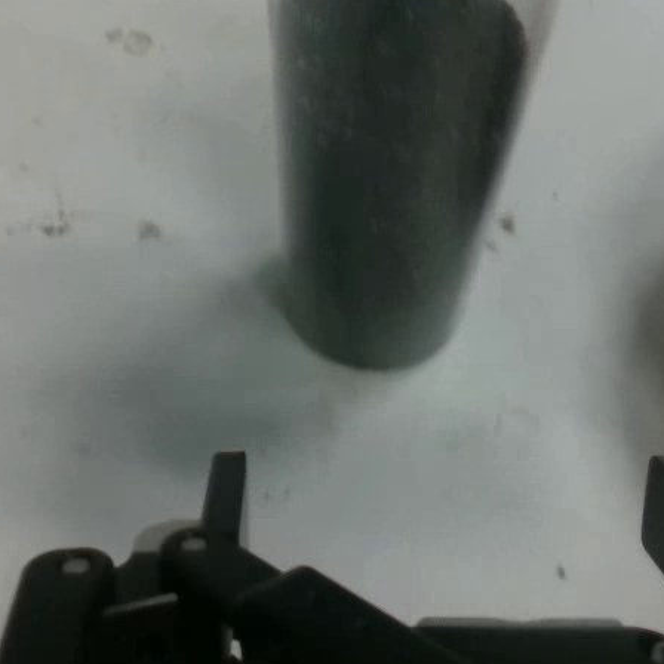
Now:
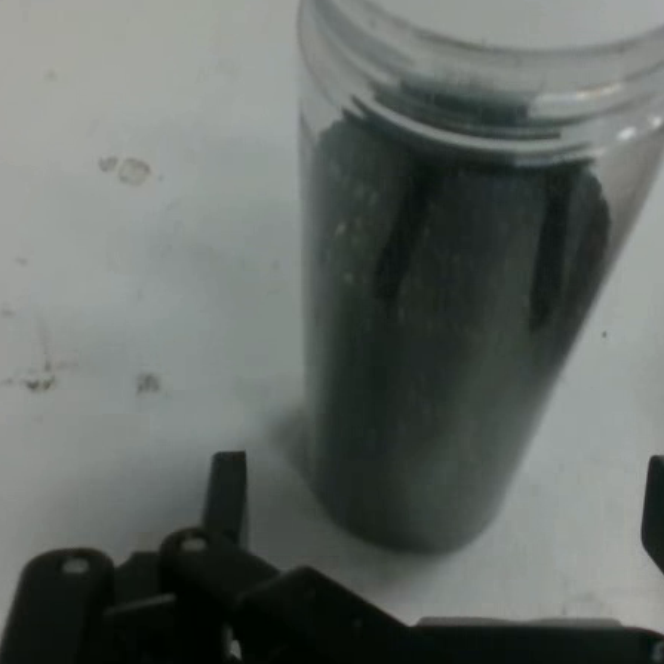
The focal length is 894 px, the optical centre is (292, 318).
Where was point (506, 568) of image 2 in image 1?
[451, 386]
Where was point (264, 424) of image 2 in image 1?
[250, 267]
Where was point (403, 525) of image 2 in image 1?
[364, 344]
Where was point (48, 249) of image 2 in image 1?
[60, 113]
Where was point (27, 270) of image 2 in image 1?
[41, 131]
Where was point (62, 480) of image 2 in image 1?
[75, 310]
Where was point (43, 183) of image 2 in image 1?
[55, 52]
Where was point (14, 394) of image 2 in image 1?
[32, 238]
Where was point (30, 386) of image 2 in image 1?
[46, 230]
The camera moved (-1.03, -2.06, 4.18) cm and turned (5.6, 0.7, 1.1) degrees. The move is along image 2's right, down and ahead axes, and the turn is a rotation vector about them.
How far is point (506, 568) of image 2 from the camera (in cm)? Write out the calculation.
Same point in image 1: (451, 386)
Lens distortion: small
With the camera's turn undone = (451, 386) rotated by (-5.6, -0.7, -1.1) degrees = (444, 472)
Shift in y = 472 - 568 = -96 px
Pixels from centre = 472 - 318 = 154 px
Depth = (focal length * move down - pixels from centre * move ahead) / shift = (894 * (-2.06) - 154 * 4.18) / (-96) = (-1841.64 - 643.72) / (-96) = -2485.36 / (-96) = 25.9 cm
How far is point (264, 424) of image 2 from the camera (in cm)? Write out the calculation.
Same point in image 1: (250, 267)
Lens distortion: small
With the camera's turn undone = (250, 267) rotated by (-5.6, -0.7, -1.1) degrees = (239, 355)
Shift in y = 355 - 424 = -69 px
Pixels from centre = 355 - 318 = 37 px
Depth = (focal length * move down - pixels from centre * move ahead) / shift = (894 * (-2.06) - 37 * 4.18) / (-69) = (-1841.64 - 154.66) / (-69) = -1996.3 / (-69) = 28.9 cm
